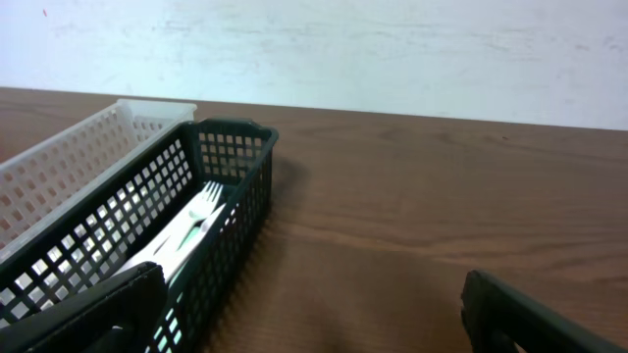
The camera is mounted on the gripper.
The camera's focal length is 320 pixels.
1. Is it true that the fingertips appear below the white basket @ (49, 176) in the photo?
Yes.
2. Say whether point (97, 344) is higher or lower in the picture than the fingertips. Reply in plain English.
Point (97, 344) is lower in the picture.
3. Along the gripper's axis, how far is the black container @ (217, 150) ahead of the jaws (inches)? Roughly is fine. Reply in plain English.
In the pointing direction, the distance still to close between the jaws and the black container is 12 inches.
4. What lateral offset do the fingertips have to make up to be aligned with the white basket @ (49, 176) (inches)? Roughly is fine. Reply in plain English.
The lateral move that lines the hand up with the white basket is 11 inches left.
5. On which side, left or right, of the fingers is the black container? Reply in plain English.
The black container lies to the gripper's left.
